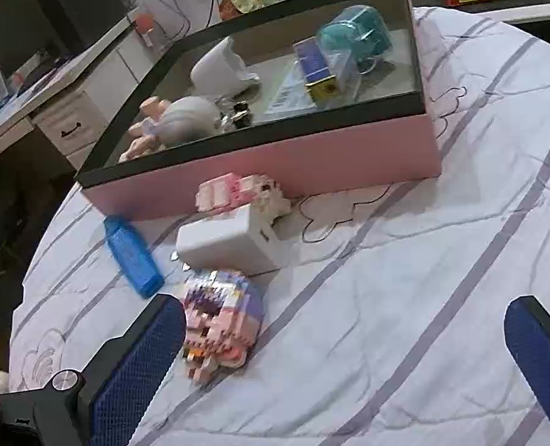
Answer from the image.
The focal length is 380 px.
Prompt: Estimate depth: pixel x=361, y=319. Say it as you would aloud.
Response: Seventeen centimetres

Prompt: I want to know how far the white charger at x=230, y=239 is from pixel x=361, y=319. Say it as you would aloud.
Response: Eight centimetres

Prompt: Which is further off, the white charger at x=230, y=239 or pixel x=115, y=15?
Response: Pixel x=115, y=15

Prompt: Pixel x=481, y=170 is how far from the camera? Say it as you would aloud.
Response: Nineteen centimetres

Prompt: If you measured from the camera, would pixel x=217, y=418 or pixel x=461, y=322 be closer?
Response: Pixel x=461, y=322

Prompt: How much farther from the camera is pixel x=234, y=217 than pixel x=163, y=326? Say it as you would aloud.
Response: Ten centimetres

